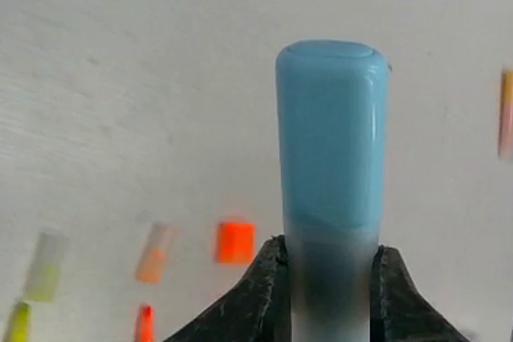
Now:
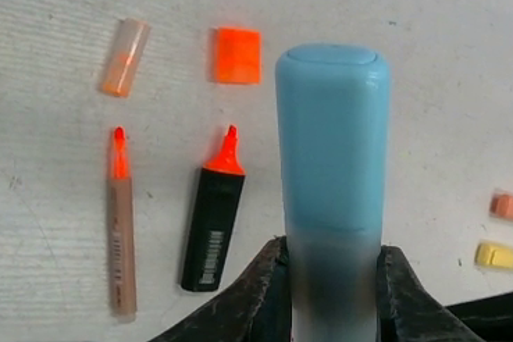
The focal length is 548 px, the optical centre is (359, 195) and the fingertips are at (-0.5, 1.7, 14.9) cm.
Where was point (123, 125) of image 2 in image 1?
[150, 303]
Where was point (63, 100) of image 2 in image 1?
[110, 290]
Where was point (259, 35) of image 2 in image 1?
[253, 226]
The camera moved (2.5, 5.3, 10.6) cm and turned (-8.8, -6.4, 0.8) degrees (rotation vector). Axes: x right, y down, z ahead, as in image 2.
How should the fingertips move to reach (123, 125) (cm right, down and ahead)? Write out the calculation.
In image 1: (150, 303)
Lens distortion: small
Corrected for the turn = (150, 303) rotated by (8.8, 6.4, -0.8) degrees = (222, 218)
Parallax in x = 222 - 123 = 99 px
Pixels from centre = 222 - 359 = -137 px
Depth = (focal length * move right - pixels from centre * move ahead) / parallax = (548 * 2.5 - (-137) * 10.6) / 99 = (1370 - (-1452.2)) / 99 = 2822.2 / 99 = 28.5 cm
Right of the camera = (x - centre x) * depth / focal length = (123 - 359) * 28.5 / 548 = -12.3 cm
Down from the camera = (y - centre y) * depth / focal length = (125 - 195) * 28.5 / 548 = -3.6 cm
From the fingertips = (right, down, depth) - fingertips = (-12.3, -3.6, 28.5) - (-0.5, 1.7, 14.9) = (-11.8, -5.3, 13.6) cm
Between the fingers? no
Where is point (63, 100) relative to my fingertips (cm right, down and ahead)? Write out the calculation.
In image 1: (110, 290)
Lens distortion: small
Corrected for the turn = (110, 290) rotated by (8.8, 6.4, -0.8) degrees = (184, 205)
Parallax in x = 184 - 63 = 121 px
Pixels from centre = 184 - 359 = -175 px
Depth = (focal length * move right - pixels from centre * move ahead) / parallax = (548 * 2.5 - (-175) * 10.6) / 121 = (1370 - (-1855)) / 121 = 3225 / 121 = 26.7 cm
Right of the camera: about -14.6 cm
Down from the camera: about -4.7 cm
From the fingertips = (right, down, depth) - fingertips = (-14.6, -4.7, 26.7) - (-0.5, 1.7, 14.9) = (-14.1, -6.4, 11.8) cm
Between the fingers? no
